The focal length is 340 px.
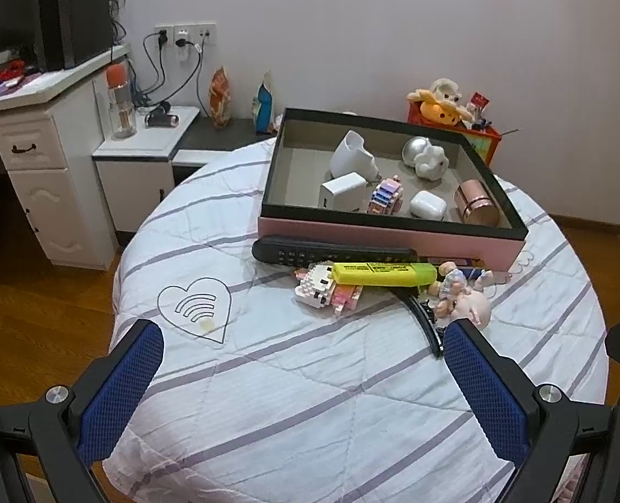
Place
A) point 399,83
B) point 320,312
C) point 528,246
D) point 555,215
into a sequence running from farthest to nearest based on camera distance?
point 555,215 > point 399,83 > point 528,246 > point 320,312

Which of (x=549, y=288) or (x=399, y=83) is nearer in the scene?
(x=549, y=288)

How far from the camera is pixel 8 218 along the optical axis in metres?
1.266

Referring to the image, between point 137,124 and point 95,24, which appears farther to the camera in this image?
point 137,124

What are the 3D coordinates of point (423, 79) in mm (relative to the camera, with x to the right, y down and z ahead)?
(456, -668, 1161)

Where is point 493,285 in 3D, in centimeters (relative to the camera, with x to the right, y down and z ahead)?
(19.9, 4.0, 32.9)

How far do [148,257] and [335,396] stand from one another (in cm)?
21.5

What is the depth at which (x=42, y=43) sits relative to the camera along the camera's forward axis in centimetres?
67.4

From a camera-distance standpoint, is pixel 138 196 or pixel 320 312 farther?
pixel 138 196

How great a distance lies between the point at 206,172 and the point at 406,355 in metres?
0.326

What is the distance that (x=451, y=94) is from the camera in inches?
38.94

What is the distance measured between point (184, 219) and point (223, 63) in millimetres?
1038

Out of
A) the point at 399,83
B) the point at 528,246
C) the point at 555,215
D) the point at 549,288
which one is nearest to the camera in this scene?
the point at 549,288

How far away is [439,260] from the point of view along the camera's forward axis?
1.071 ft

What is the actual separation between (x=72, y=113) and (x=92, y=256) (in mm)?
542

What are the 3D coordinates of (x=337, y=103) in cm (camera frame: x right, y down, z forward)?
(11.1, -58.1, 124.4)

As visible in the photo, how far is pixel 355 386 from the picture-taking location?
0.242 metres

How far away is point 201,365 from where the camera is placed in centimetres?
23.9

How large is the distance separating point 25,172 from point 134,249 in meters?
0.910

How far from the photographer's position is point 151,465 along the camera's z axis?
0.195m

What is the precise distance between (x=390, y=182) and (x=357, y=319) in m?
0.151

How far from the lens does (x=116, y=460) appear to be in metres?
0.205

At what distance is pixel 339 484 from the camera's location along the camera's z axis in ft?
0.613
